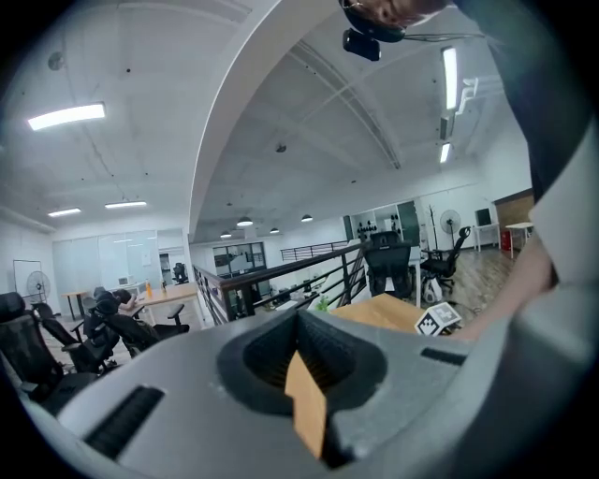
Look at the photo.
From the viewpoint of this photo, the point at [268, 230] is 6.86 meters away.
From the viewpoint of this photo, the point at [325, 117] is 2.26 meters away.
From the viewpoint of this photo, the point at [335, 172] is 4.70 meters away.
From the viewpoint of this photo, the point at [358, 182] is 5.23 meters away.
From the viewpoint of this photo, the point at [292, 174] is 4.42 meters away.
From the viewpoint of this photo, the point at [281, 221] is 6.98 meters away.
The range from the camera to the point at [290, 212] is 7.07 meters.
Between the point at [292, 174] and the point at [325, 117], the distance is 2.29 meters.
